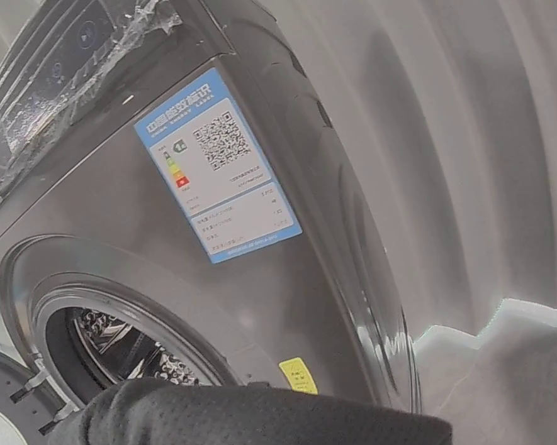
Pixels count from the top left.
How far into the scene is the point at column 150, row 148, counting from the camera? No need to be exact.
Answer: ~20 cm
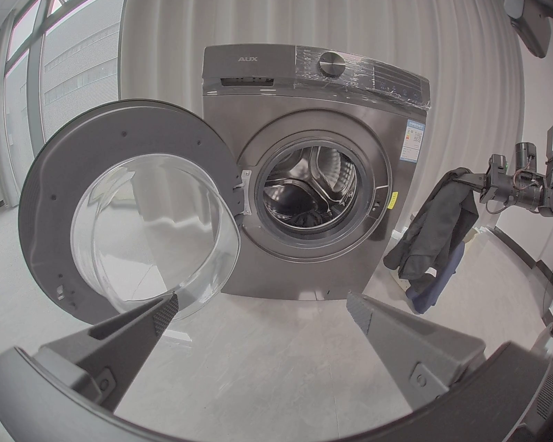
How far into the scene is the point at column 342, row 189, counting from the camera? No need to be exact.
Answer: ~78 cm
